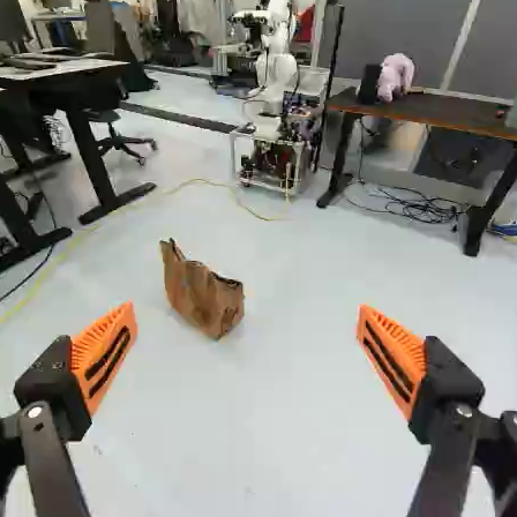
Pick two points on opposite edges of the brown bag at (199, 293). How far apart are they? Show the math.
Real size ≈ 36.8 cm
Edges: (163, 270), (241, 320)
Size in the image = √((241 - 163)² + (320 - 270)²) = 93 px
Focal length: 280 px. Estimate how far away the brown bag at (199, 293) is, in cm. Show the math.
Depth = focal length × real size / size in the image = 280 × 36.8 / 93 = 110.8 cm
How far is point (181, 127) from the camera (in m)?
3.12
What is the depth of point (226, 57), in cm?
439.0
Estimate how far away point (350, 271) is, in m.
1.41
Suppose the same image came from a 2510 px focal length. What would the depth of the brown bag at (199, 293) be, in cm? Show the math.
Depth = focal length × real size / size in the image = 2510 × 36.8 / 93 = 993.2 cm
